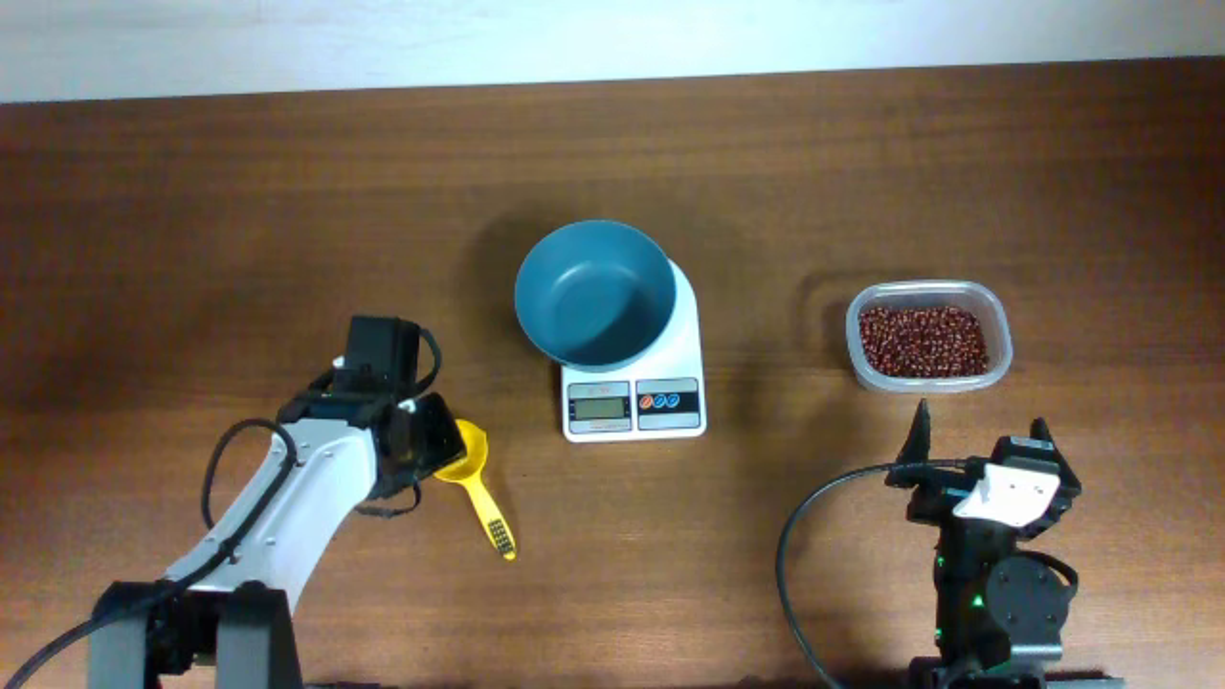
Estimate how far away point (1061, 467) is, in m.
0.71
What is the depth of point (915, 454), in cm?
71.6
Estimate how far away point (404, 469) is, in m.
0.76
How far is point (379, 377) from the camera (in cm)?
69.4
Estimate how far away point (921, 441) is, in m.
0.73
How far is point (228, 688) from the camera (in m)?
0.43
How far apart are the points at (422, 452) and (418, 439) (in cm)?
2.1
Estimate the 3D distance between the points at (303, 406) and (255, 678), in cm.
23.7
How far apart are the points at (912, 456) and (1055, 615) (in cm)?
16.4
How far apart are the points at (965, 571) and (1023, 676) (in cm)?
8.3
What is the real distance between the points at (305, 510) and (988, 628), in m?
0.47
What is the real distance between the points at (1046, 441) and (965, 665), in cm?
20.9
